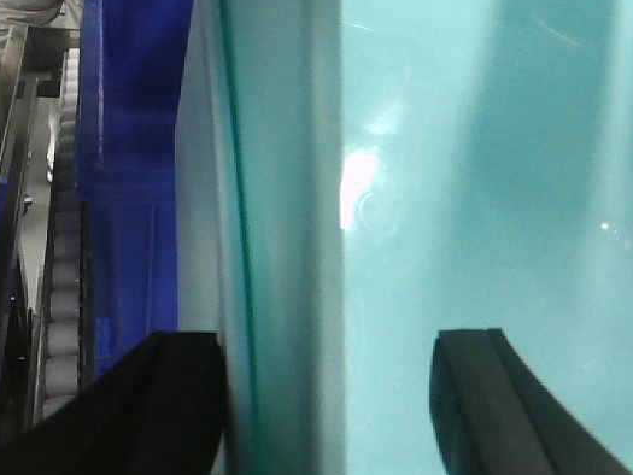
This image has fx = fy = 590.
What's the camera's distance to the spot at pixel x=473, y=68? Roughly is fine. -> 22 centimeters
I'd like the distance from the camera to the bin wall located at x=456, y=173. Roughly is fine. -> 22 centimeters
I'd like the distance from the camera to the spot at pixel x=217, y=374. Roughly is fine. -> 11 centimeters
How far off is the spot at pixel x=429, y=56 from whoever took this picture? Roughly is fine. -> 21 centimeters
Is the spot at pixel x=217, y=357 nearer to the point the photo was taken from than the spot at pixel x=582, y=45? -> yes
Which has more distance from the camera: the spot at pixel x=625, y=430 or the spot at pixel x=252, y=263? -> the spot at pixel x=625, y=430
